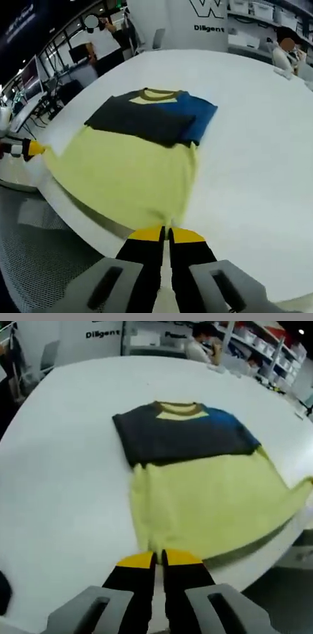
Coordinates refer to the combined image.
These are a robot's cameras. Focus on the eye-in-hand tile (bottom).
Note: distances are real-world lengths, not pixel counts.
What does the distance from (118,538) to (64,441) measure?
223mm

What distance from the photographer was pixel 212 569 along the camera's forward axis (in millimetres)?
168

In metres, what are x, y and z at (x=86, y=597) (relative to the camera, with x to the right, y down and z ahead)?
(-0.032, 0.054, 0.048)

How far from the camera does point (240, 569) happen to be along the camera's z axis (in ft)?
0.56

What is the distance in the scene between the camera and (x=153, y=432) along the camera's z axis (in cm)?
28.9

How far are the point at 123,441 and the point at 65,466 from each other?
114 mm

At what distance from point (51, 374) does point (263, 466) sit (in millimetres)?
1032

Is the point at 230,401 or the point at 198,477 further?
the point at 230,401

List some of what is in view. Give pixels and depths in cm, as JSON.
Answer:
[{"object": "white table", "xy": [61, 453], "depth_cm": 24.7}]

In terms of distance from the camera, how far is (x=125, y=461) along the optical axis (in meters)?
0.25

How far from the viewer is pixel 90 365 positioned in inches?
23.72

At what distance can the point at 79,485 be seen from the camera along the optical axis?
0.22 meters

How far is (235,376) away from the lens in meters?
0.88

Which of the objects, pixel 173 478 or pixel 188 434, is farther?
pixel 188 434

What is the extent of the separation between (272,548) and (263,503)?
0.09 metres

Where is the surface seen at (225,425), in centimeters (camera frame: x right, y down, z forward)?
(17.7, -13.5, 35.1)

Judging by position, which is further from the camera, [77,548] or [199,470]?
[199,470]

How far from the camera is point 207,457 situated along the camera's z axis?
0.922ft
